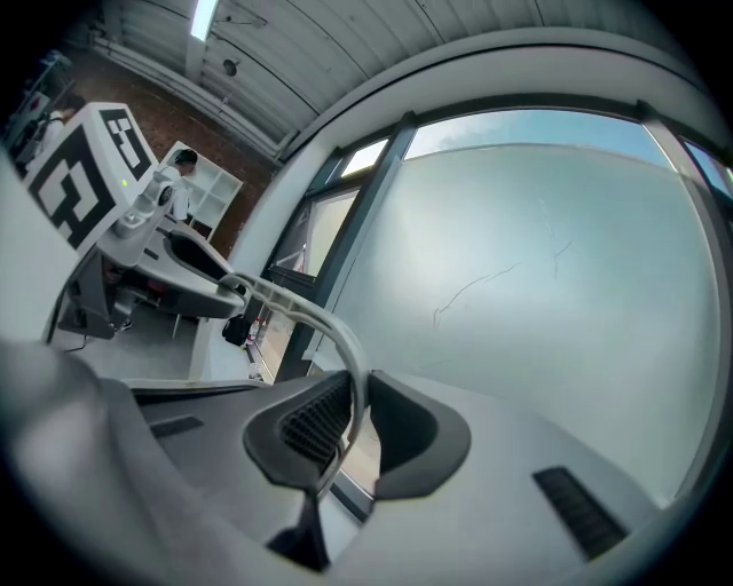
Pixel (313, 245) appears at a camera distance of 49.7in.
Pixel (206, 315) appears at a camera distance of 4.5in.
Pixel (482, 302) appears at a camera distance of 17.8in.
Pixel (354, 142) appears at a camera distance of 57.1in.
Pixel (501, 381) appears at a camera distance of 13.8in.
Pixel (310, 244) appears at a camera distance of 50.8in.
